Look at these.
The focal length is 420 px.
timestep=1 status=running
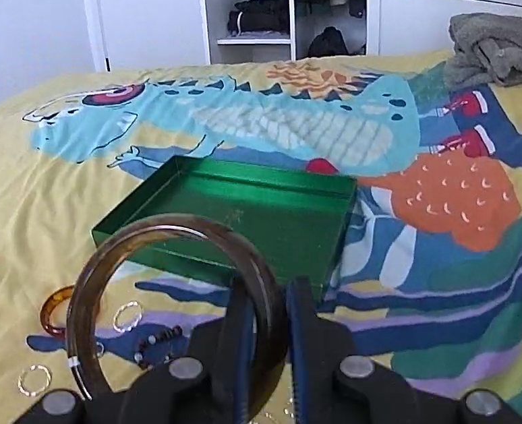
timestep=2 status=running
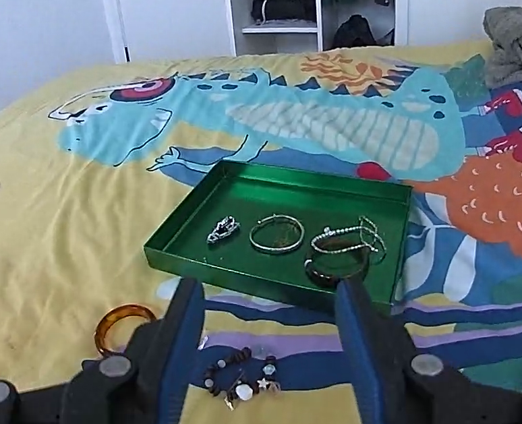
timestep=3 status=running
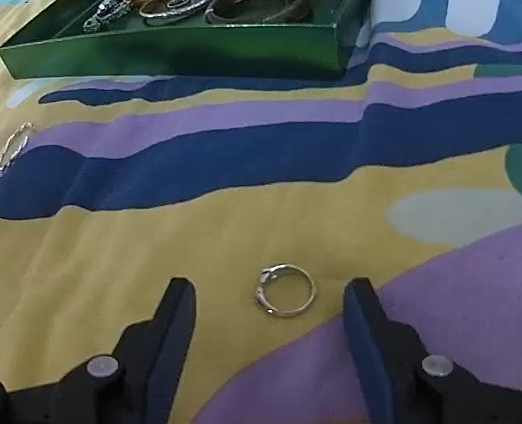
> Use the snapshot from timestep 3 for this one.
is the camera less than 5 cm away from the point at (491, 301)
no
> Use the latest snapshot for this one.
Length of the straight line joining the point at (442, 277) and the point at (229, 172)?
around 10.0 cm
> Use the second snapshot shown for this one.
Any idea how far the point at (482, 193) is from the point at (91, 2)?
around 260.0 cm
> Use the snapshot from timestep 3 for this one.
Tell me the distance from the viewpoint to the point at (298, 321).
around 12.9 cm
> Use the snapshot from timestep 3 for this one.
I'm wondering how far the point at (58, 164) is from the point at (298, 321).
around 16.1 cm
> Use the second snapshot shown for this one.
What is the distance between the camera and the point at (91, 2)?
around 226.5 cm
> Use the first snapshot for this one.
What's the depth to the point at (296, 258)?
around 48.9 cm
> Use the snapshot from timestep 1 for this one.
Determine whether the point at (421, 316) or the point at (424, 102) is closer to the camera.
the point at (421, 316)
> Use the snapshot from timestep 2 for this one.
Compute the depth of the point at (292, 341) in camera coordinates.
around 40.7 cm
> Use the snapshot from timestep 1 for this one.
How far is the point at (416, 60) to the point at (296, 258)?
around 96.1 cm
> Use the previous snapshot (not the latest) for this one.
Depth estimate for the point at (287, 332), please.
around 41.8 cm
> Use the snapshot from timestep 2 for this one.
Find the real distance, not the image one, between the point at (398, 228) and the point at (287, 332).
around 21.5 cm
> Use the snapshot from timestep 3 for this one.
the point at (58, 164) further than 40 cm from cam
no
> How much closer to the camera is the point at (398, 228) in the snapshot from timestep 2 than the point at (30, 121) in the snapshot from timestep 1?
44.8 cm
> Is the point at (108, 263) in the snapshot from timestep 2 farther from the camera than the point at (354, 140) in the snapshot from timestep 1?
no
